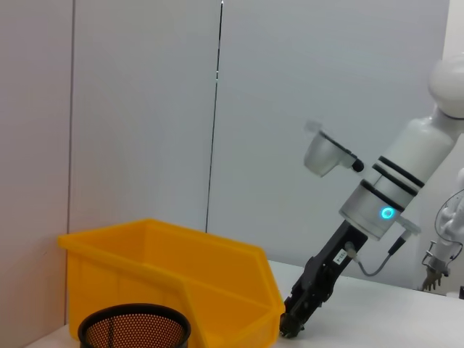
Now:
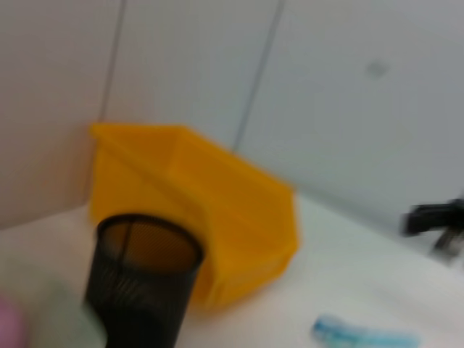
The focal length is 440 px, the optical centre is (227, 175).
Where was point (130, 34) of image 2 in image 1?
[105, 58]
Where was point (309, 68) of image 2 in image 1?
[290, 57]
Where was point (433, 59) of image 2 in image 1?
[410, 19]
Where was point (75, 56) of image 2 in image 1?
[55, 89]
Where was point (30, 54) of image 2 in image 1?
[10, 94]
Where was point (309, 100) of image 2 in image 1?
[297, 88]
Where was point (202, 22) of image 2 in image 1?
[175, 35]
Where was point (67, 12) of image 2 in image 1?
[37, 47]
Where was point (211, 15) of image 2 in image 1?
[182, 27]
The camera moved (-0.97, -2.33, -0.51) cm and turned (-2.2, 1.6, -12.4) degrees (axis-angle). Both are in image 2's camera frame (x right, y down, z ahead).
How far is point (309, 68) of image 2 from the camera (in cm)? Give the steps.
In image 1: (290, 57)
Lens distortion: small
With the camera's turn undone = (290, 57) rotated by (2.2, -1.6, 12.4) degrees = (304, 55)
Disparity in y = 55 - 68 = -13 px
Pixels from centre = 55 - 175 = -120 px
Depth = (focal length × move down - pixels from centre × move ahead) / disparity = (440 × (-2.33) - (-120) × (-0.51)) / (-13) = (-1025.2 - 61.2) / (-13) = -1086.4 / (-13) = 83.6 cm
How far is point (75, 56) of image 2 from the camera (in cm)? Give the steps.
In image 1: (55, 89)
Lens distortion: small
With the camera's turn undone = (55, 89) rotated by (2.2, -1.6, 12.4) degrees = (64, 33)
Disparity in y = 33 - 56 = -23 px
Pixels from centre = 33 - 175 = -142 px
Depth = (focal length × move down - pixels from centre × move ahead) / disparity = (440 × (-2.33) - (-142) × (-0.51)) / (-23) = (-1025.2 - 72.42) / (-23) = -1097.62 / (-23) = 47.7 cm
